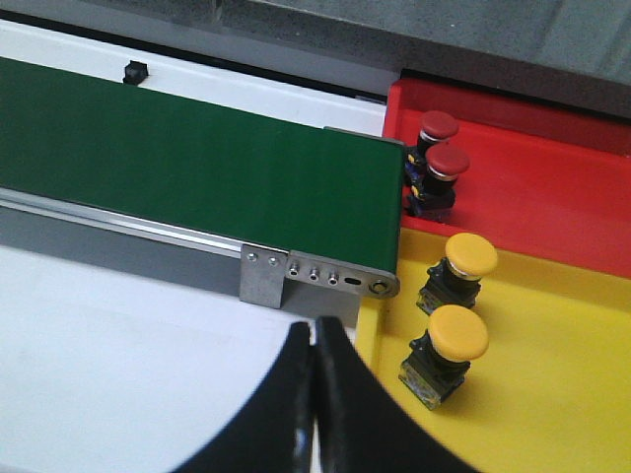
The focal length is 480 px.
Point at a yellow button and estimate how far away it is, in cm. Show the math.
Pixel: (458, 334)
Opposite edges: (429, 333), (487, 333)
Size in the image = 487 - 429 = 58 px
Actual size ≈ 3.7 cm
Depth = focal length · actual size / size in the image = 480 · 3.7 / 58 = 30.6 cm
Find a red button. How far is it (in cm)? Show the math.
Pixel: (439, 125)
Opposite edges: (421, 125), (457, 125)
Size in the image = 457 - 421 = 36 px
Actual size ≈ 3.4 cm
Depth = focal length · actual size / size in the image = 480 · 3.4 / 36 = 45.3 cm
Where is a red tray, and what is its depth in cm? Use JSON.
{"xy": [544, 189], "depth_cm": 52.9}
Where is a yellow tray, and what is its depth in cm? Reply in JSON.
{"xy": [542, 404], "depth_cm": 35.9}
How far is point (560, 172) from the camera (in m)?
0.552
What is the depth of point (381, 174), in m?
0.408
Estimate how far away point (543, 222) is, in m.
0.493
